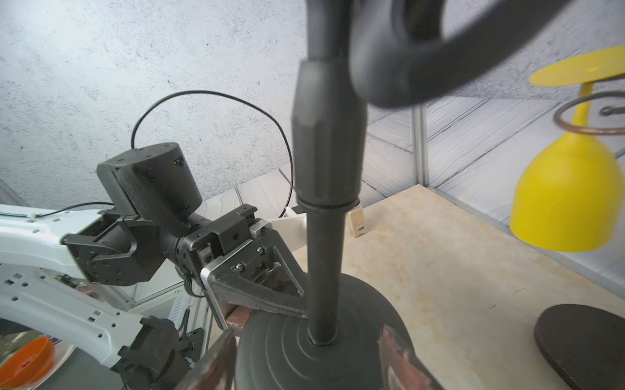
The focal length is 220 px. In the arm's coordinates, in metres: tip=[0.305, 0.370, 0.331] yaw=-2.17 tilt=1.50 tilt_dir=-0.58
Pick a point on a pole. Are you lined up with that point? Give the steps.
Pole: pixel (322, 269)
Where the gripper would land, going straight down: (330, 377)
Offset right in the picture ≈ 0.012 m (measured in the arm's xy plane; from this camera angle, the point appears left of the landing spot)
Offset up in the picture ≈ 0.013 m
Picture right, in the arm's axes = (cos(yaw), sin(yaw)) = (cos(-2.17), sin(-2.17)) = (-0.564, -0.826)
Picture up, in the arm's axes = (-sin(yaw), cos(yaw)) = (0.826, -0.564)
Move = offset right × picture right + offset up × picture up = 0.012 × (-0.564, -0.826) + 0.013 × (0.826, -0.564) = (0.004, -0.017) m
New position = tip + move = (0.305, 0.370) + (0.004, -0.017) = (0.309, 0.353) m
Length of the move = √(0.004² + (-0.017)²) = 0.017 m
Lined up (within 0.02 m)? 0.017 < 0.02, so yes
